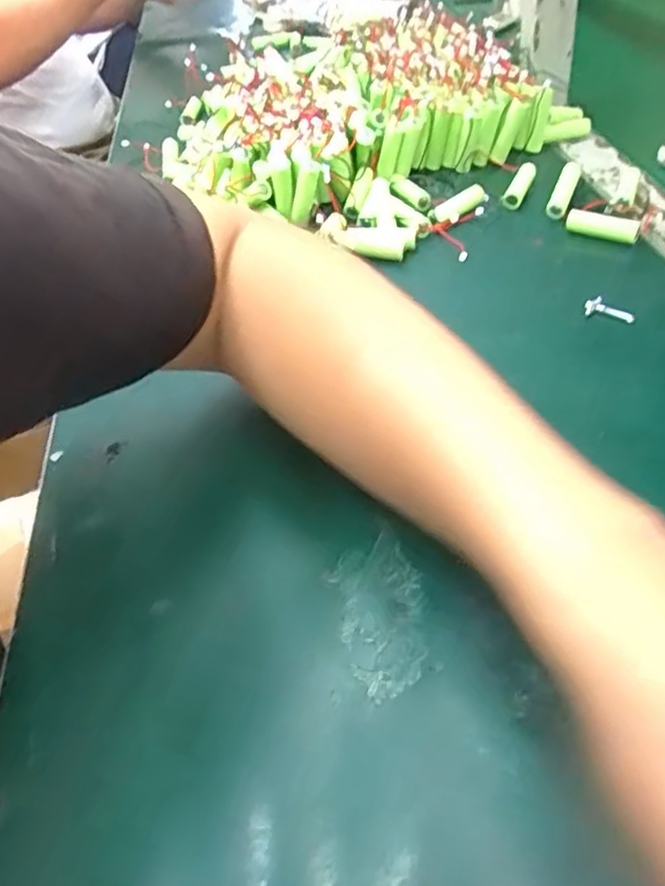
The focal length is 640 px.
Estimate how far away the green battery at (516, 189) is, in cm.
50.4
